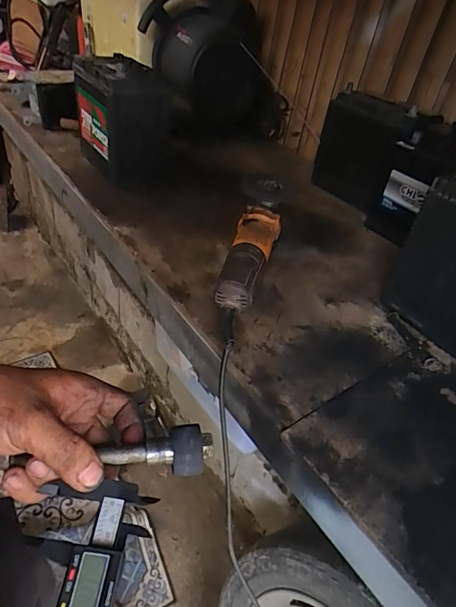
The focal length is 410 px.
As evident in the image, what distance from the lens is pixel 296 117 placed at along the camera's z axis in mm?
1143

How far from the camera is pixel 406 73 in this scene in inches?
36.46

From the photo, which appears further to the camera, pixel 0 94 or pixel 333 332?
pixel 0 94

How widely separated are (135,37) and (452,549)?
1.209 meters

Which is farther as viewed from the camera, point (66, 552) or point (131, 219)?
point (131, 219)

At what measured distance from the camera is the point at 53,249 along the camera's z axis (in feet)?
7.585

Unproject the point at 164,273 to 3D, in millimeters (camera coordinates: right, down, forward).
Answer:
(-97, -46, 620)

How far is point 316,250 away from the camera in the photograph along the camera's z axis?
74.5 centimetres

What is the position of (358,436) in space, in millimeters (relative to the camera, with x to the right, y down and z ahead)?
(142, 145, 443)

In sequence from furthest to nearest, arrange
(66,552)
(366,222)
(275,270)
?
(366,222)
(275,270)
(66,552)

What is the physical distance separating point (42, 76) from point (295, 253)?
0.847 metres

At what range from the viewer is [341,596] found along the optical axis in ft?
2.403

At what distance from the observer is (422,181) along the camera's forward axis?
73.1 cm

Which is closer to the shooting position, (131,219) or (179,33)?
(131,219)

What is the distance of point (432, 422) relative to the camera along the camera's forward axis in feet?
1.542

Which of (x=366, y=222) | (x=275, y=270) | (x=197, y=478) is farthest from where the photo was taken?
(x=197, y=478)

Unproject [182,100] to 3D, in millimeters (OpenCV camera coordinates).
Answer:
(-112, -500, 999)

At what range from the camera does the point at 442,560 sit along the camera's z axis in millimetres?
355

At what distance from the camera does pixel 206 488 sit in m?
1.379

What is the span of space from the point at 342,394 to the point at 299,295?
188 mm

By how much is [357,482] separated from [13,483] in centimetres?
30.8

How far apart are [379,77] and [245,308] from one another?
780 mm

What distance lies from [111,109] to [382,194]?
0.534 m
